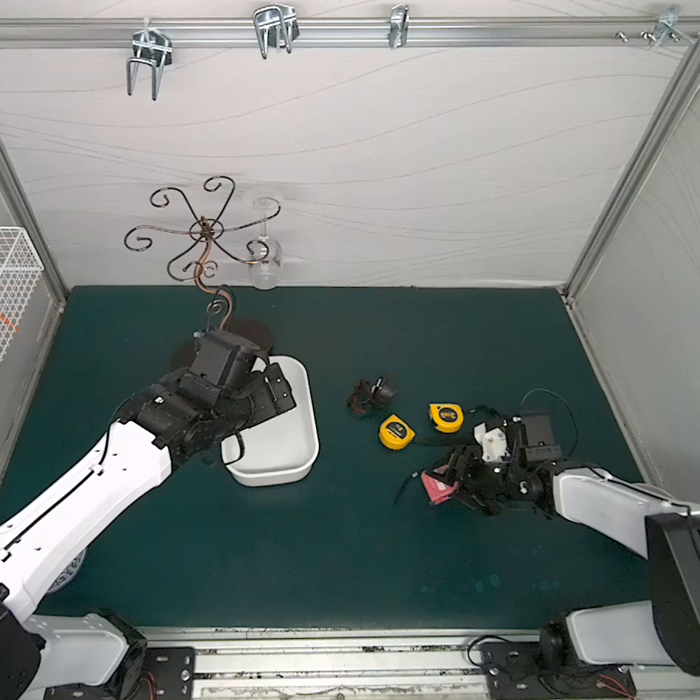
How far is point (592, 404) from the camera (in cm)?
107.5
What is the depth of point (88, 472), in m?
0.481
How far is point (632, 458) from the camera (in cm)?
97.8
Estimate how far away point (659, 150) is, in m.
0.981
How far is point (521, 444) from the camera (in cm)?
76.0
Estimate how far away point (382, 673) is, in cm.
76.2
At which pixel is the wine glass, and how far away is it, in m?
(266, 265), 0.981 m
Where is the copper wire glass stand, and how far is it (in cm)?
(209, 233), 88.3 cm
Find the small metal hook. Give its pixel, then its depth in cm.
(398, 28), 80.0 cm
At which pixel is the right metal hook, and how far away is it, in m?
(670, 13), 0.780 m
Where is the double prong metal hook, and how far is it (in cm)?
(151, 45), 79.5 cm
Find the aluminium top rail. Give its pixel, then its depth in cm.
(126, 32), 79.5 cm
